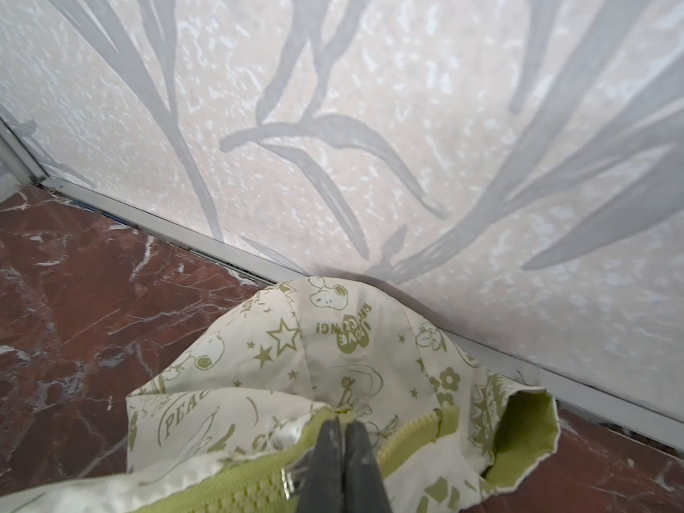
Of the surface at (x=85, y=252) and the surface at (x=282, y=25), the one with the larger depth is the surface at (x=85, y=252).
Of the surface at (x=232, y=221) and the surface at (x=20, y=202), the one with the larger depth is the surface at (x=20, y=202).
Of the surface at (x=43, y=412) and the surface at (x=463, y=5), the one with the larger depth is the surface at (x=43, y=412).
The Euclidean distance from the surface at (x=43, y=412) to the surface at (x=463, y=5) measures 43 cm.
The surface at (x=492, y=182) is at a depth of 22 cm.
